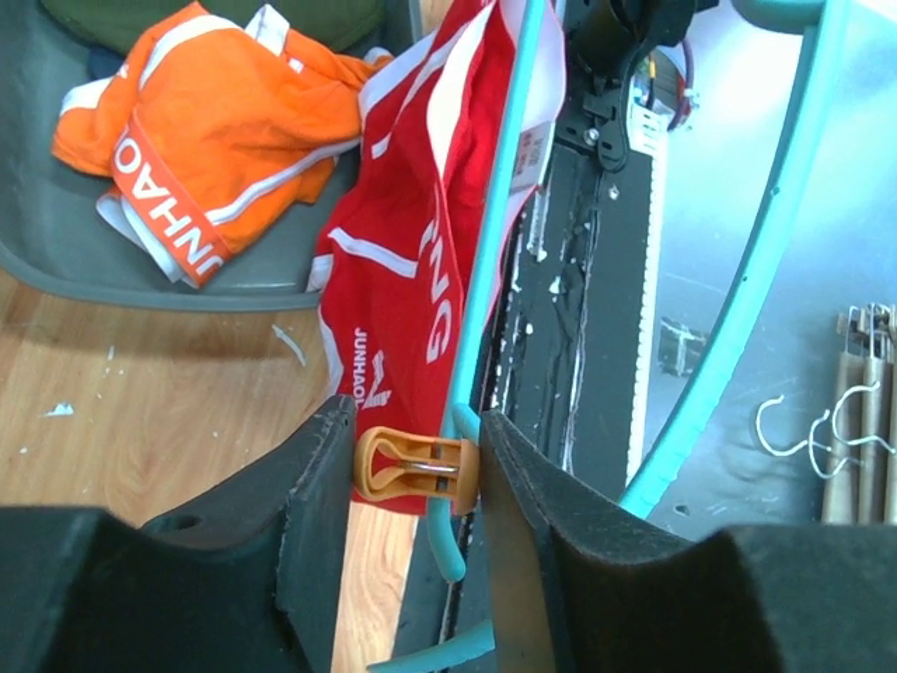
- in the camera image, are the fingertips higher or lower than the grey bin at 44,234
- lower
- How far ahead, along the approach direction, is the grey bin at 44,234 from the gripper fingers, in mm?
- 193 mm
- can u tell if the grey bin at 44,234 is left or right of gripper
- left
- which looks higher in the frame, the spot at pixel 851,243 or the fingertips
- the spot at pixel 851,243
